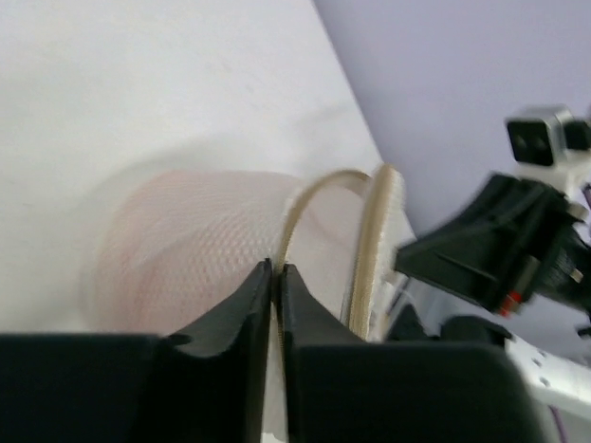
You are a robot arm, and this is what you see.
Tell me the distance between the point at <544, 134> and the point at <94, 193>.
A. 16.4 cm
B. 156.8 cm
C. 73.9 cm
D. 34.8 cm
D.
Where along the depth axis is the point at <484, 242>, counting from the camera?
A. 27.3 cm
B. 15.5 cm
A.
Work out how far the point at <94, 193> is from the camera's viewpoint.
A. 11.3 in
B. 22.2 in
A.
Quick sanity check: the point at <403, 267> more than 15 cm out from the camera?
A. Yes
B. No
A.
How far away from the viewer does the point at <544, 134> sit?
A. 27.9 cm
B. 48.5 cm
A.
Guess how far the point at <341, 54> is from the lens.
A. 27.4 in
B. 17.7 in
A.
